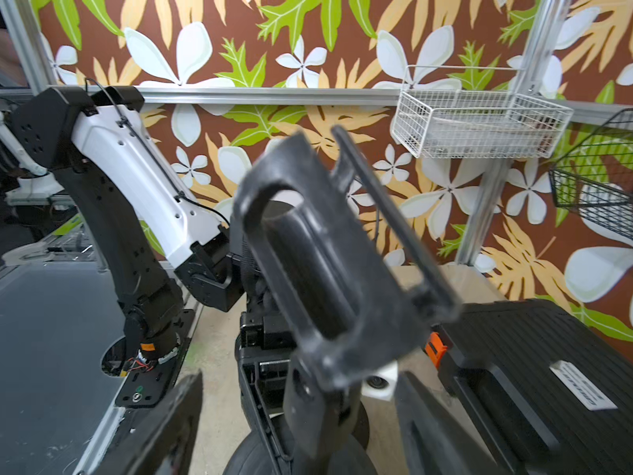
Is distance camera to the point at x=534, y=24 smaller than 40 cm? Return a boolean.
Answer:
False
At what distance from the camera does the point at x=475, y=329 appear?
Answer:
47.9 cm.
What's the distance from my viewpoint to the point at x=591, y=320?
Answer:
52.8 cm.
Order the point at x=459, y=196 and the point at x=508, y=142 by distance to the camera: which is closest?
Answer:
The point at x=508, y=142.
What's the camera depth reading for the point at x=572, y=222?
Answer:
55.8 cm.
